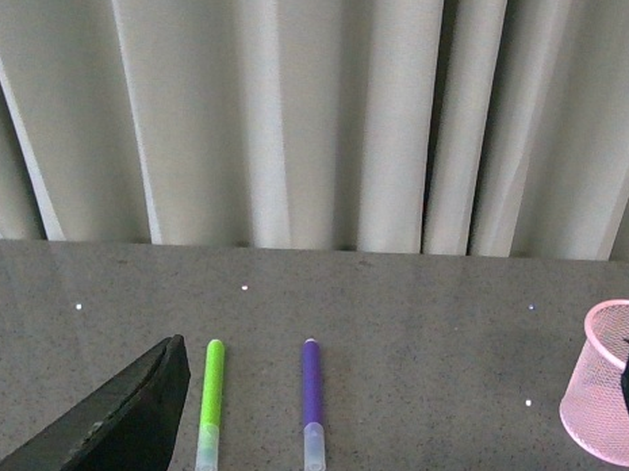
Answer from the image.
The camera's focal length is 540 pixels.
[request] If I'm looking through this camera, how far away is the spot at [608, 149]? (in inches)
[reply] 23.2
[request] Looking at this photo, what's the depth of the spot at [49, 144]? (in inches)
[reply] 24.0
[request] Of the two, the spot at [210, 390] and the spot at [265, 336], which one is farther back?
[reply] spot at [265, 336]
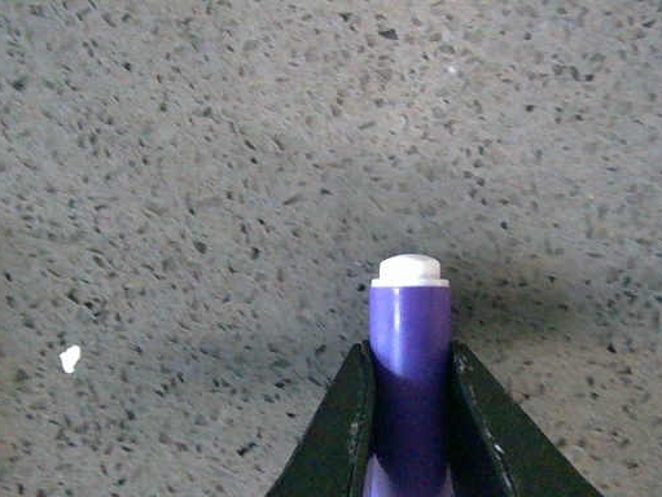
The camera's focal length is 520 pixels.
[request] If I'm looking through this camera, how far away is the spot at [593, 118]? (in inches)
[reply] 4.4
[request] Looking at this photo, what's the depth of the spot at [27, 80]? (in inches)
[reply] 4.6
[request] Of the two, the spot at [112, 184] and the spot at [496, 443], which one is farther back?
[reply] spot at [112, 184]
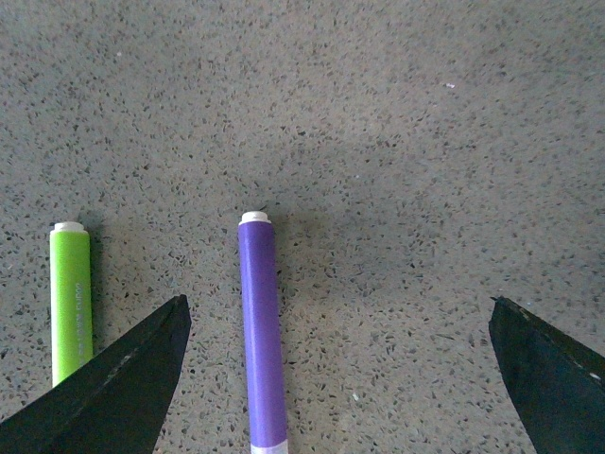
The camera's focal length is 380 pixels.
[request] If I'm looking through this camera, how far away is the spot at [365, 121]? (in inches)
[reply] 7.6
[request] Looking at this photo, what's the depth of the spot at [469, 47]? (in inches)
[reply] 8.0
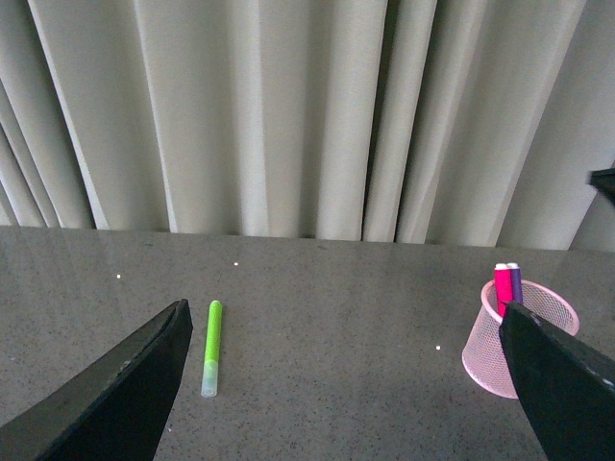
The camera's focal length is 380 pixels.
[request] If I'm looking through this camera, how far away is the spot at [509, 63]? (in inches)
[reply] 21.0
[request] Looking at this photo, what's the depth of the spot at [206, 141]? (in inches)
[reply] 23.7
